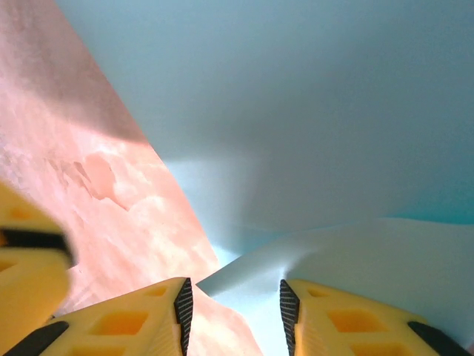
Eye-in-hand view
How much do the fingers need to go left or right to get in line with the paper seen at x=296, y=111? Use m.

right by 0.013 meters

